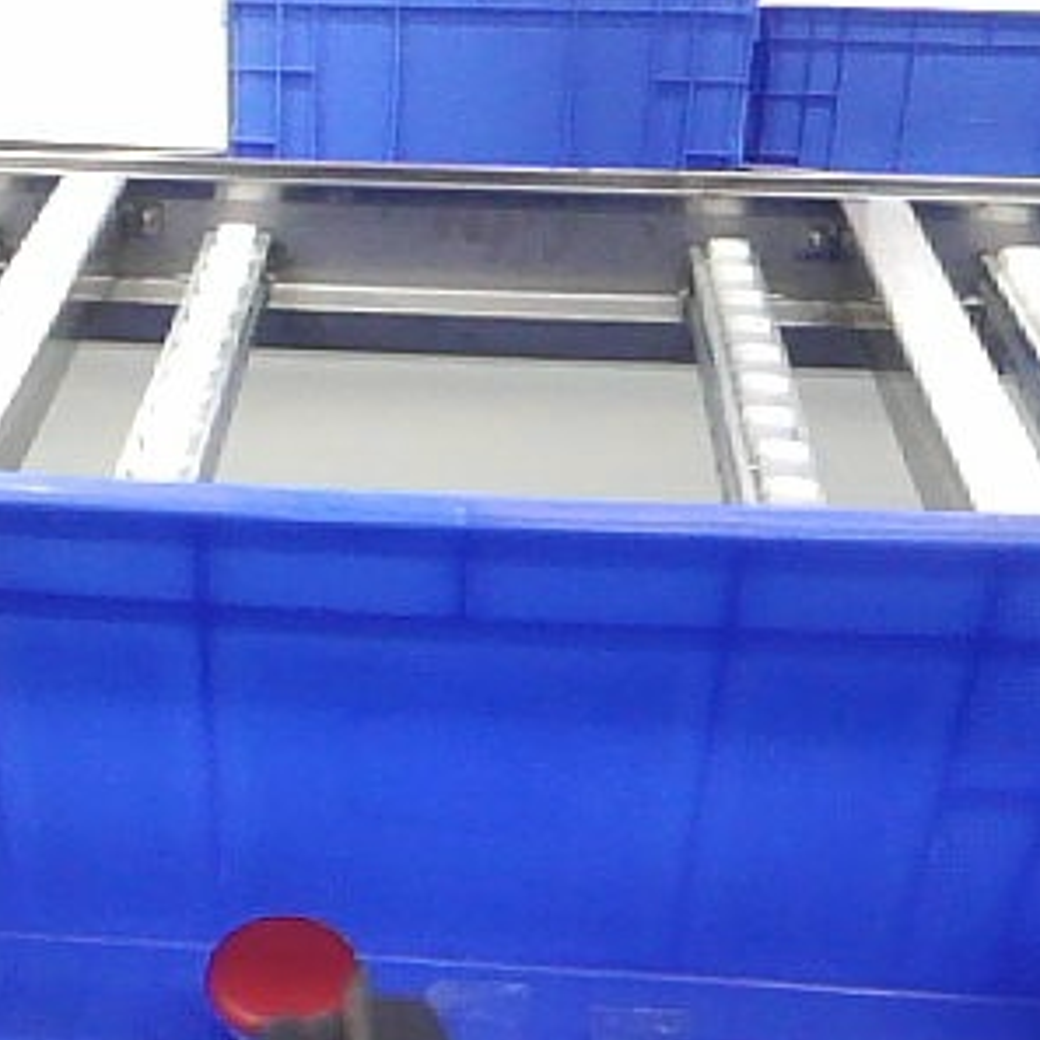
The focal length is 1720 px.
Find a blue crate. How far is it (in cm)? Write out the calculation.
Position in the image: (362, 61)
Edges: (234, 60), (748, 71)
Size in the image = sqrt((748 - 234)**2 + (71 - 60)**2) = 514 px
True size ~ 42.4 cm
Depth = focal length * true size / size in the image = 1720 * 42.4 / 514 = 141.9 cm
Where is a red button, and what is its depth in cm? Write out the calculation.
Position in the image: (281, 968)
Edges: (207, 990), (352, 950)
Size in the image = sqrt((352 - 207)**2 + (990 - 950)**2) = 150 px
True size ~ 3.8 cm
Depth = focal length * true size / size in the image = 1720 * 3.8 / 150 = 43.6 cm
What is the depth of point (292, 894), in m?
0.518
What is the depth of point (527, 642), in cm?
45.9
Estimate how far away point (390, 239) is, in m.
1.099
